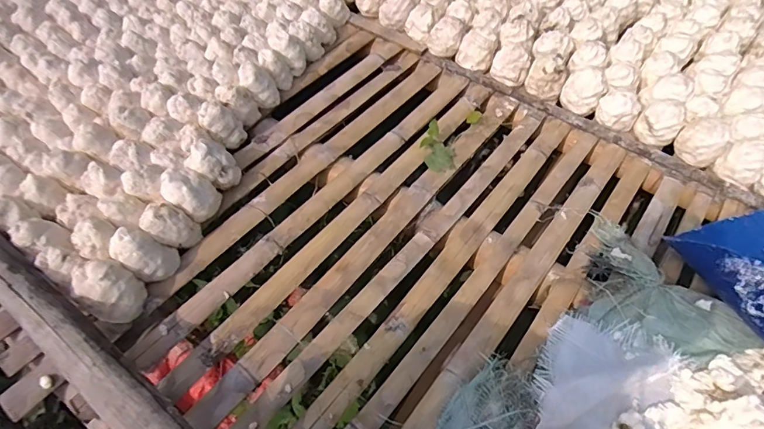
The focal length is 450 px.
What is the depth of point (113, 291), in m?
0.638
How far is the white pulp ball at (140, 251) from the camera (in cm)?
71.8
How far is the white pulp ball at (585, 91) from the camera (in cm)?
101.3
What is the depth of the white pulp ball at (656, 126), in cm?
95.8
